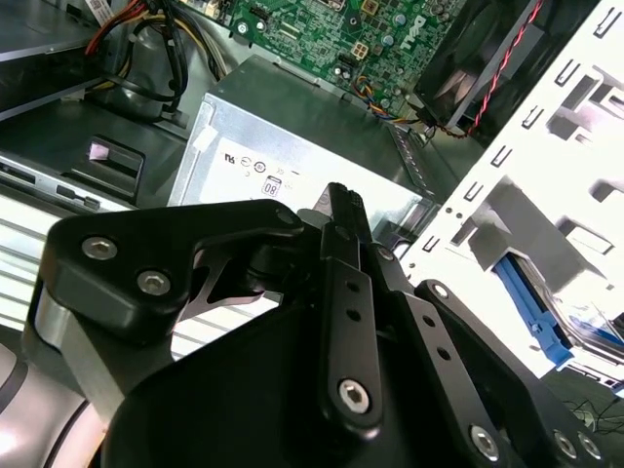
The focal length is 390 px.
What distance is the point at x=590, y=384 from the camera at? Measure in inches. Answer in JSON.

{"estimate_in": 70.6}

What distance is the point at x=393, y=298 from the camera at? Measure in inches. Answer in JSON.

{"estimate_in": 3.9}

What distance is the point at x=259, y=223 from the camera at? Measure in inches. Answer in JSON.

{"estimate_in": 4.2}

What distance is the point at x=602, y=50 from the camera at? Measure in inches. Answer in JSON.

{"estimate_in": 6.4}

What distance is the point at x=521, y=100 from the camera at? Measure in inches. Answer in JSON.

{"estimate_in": 7.0}

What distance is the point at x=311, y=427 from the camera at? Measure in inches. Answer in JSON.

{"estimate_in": 2.4}

